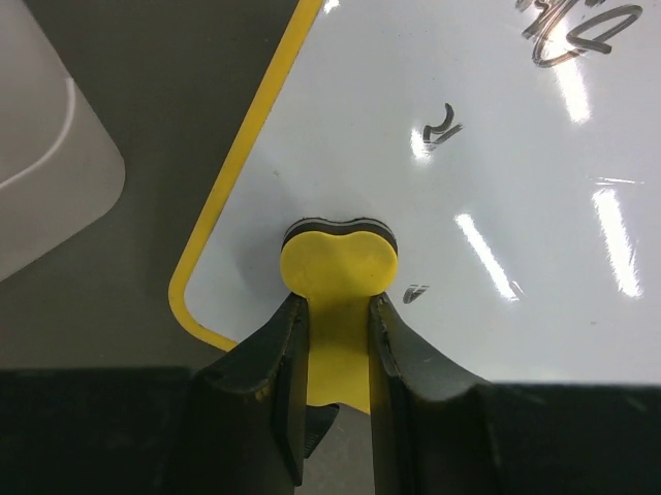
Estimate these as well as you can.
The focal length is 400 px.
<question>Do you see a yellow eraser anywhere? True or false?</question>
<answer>true</answer>
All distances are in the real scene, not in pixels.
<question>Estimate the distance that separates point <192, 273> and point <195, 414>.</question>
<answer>11.6 centimeters or so.</answer>
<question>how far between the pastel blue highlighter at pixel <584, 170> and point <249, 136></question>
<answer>I don't see any pastel blue highlighter in this image.</answer>
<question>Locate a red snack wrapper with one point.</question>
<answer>I can't spot any red snack wrapper.</answer>
